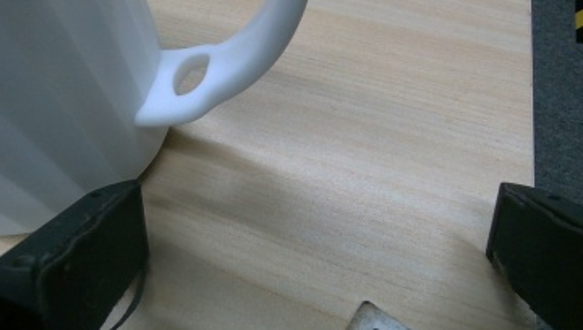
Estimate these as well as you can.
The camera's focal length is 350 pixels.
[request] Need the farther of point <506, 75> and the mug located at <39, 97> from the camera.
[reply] point <506, 75>
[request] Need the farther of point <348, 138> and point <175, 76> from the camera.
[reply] point <348, 138>
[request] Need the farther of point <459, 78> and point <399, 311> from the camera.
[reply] point <459, 78>
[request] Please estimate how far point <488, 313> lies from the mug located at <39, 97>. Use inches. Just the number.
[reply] 4.4
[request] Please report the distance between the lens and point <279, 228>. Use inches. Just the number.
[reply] 3.9
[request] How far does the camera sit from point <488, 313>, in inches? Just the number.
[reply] 3.5
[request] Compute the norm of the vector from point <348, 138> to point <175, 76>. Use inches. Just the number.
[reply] 2.2
